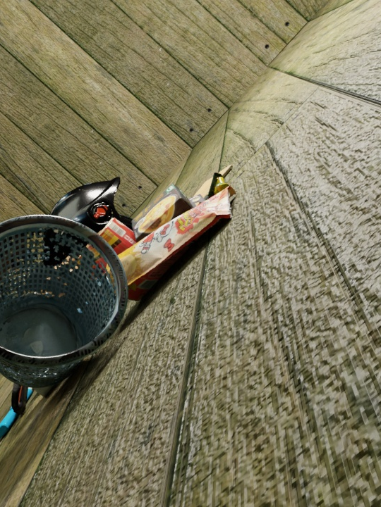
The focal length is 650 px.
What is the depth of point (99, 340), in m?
1.022
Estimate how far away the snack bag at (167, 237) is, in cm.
92.3
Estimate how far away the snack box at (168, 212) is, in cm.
109.6
